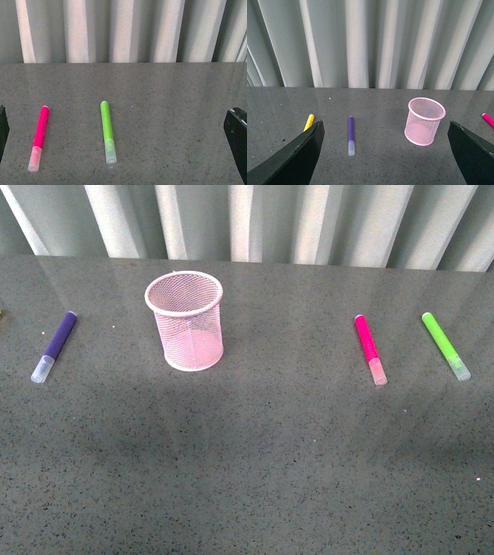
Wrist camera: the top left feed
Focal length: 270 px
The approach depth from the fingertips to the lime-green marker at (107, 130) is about 24.8 cm.
